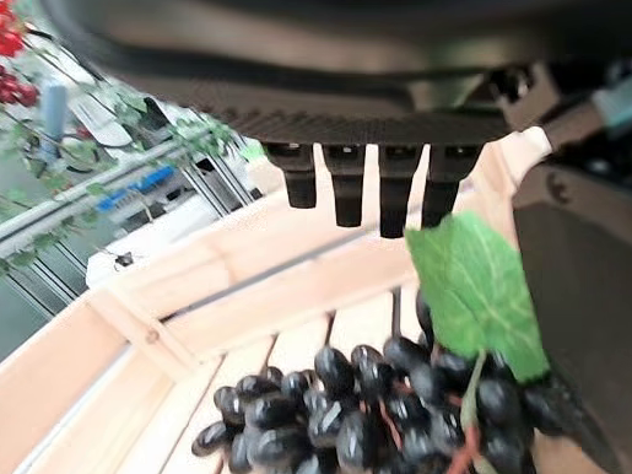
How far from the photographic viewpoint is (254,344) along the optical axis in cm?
38.5

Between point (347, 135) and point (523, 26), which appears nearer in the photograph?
point (523, 26)

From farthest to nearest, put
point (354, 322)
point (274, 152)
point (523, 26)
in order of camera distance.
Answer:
point (354, 322) → point (274, 152) → point (523, 26)

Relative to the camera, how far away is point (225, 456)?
27.8 centimetres

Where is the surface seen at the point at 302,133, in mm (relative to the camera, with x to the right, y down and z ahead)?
(-3, -21, 80)

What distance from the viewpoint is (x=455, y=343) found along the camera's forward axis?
6.42 inches

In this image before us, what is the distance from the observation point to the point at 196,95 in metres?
0.06

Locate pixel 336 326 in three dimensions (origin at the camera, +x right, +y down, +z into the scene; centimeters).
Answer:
(1.9, 8.1, 33.3)

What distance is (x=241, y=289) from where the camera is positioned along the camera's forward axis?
0.38 m

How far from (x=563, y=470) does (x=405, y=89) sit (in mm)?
182

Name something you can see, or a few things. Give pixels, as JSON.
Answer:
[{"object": "grapes", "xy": [360, 427]}]

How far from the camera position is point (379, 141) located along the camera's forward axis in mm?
81

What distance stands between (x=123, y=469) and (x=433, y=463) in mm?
286

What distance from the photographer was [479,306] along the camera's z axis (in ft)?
0.51

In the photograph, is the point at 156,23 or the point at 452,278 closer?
the point at 156,23

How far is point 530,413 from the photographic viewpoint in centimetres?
15.1

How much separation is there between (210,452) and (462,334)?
0.728 ft

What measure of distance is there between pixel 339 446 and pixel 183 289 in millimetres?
259
